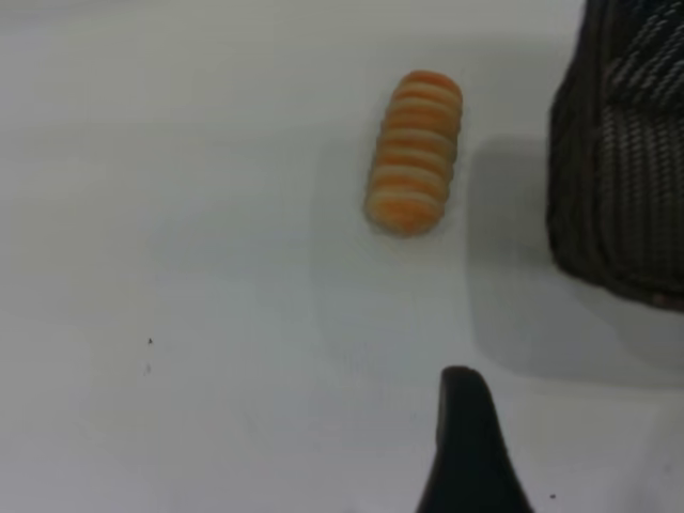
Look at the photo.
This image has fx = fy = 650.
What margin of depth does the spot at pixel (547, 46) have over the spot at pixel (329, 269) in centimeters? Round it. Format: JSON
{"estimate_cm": 11}
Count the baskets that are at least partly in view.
Just one.
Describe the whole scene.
A striped, orange-brown bread roll lies on a plain white surface. Part of a dark woven basket shows at the right edge, and a black gripper finger reaches in from the bottom. A few small dark specks are scattered on the surface.
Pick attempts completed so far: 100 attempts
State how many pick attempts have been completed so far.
So far, 100 attempts have been completed.
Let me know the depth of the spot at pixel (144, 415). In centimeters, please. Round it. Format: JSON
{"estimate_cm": 45}
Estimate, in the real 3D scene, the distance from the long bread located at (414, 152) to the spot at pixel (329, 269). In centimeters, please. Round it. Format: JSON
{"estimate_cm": 11}
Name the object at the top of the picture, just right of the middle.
It is a toy-like piece of long bread with orange-brown and cream stripes.
